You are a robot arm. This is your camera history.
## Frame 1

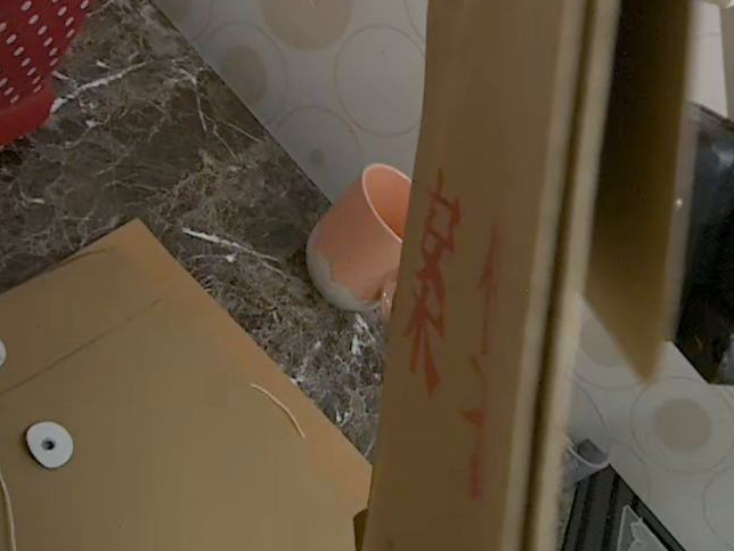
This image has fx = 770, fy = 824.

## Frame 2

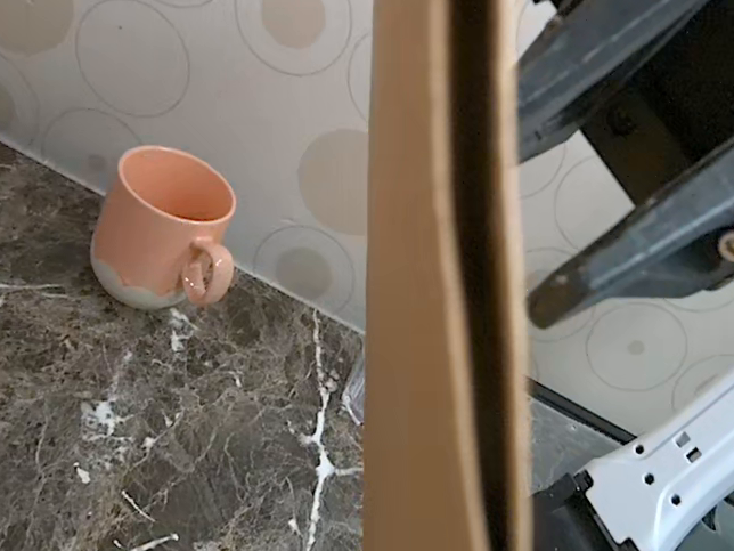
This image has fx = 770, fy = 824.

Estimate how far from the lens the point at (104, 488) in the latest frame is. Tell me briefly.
Depth: 51 centimetres.

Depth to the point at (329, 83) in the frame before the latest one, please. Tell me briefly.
About 79 centimetres.

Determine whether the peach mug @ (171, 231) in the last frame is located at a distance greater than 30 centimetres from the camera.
Yep.

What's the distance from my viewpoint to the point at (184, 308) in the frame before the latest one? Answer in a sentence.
It's about 55 centimetres away.

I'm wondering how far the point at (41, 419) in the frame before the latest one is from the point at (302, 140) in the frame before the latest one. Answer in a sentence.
It's about 44 centimetres.

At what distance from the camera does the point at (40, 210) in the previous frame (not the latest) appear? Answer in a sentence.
I'd say 53 centimetres.

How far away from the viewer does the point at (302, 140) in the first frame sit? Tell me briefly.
83 centimetres or so.

